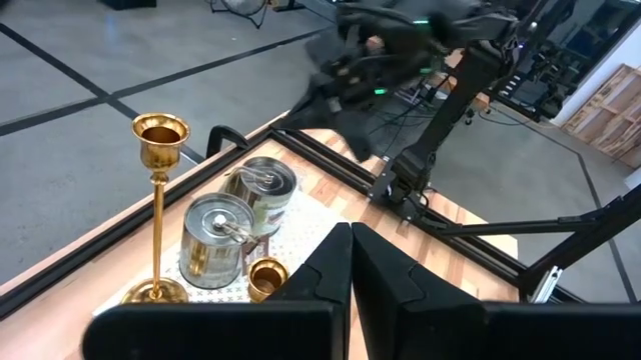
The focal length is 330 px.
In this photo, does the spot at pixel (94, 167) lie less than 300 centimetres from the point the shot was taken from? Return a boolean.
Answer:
true
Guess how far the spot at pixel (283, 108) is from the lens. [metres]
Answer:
Estimated at 2.716 metres.
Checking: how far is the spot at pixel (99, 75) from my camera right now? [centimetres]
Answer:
Around 221.7 centimetres.
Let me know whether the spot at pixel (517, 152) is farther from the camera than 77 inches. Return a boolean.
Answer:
true
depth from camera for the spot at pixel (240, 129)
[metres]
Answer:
Estimated at 2.319 metres.
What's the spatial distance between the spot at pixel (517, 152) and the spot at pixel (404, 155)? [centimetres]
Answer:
Somewhere around 368.6 centimetres.
